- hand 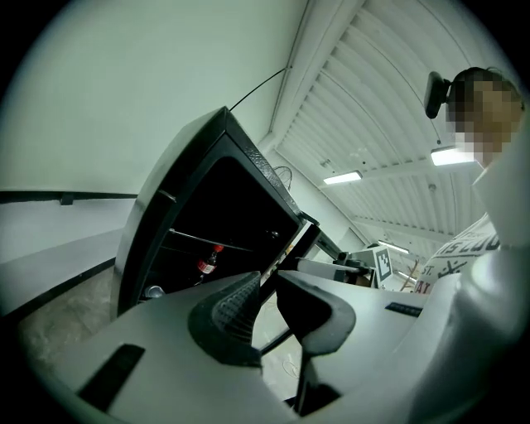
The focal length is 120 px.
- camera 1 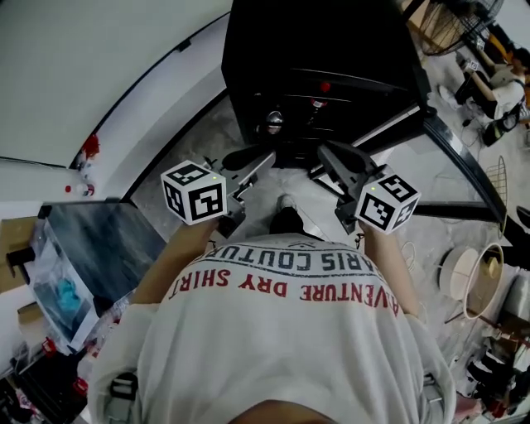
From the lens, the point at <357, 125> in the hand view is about 1.38 m away.
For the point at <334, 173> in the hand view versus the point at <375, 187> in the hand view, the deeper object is the point at <334, 173> in the hand view.
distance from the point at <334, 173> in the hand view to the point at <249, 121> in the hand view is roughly 2.33 m
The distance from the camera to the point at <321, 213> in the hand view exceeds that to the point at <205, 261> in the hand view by 3.44 m.
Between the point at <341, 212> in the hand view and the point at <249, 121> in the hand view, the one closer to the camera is the point at <249, 121> in the hand view.
